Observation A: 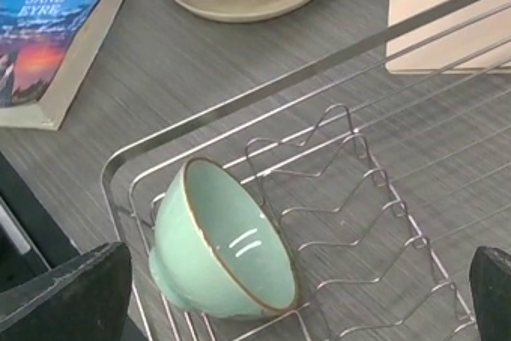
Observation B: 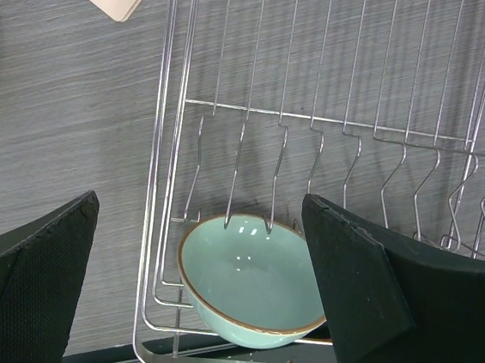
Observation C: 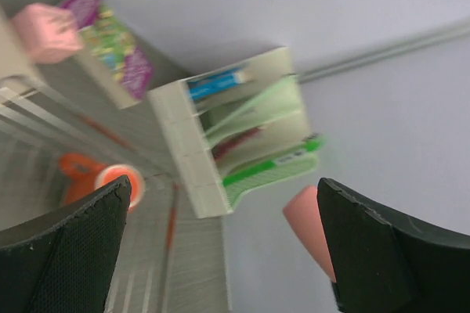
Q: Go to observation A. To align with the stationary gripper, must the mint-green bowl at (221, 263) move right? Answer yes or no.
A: yes
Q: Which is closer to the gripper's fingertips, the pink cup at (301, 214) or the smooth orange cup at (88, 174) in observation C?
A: pink cup
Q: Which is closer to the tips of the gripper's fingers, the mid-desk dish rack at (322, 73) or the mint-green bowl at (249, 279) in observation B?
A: mint-green bowl
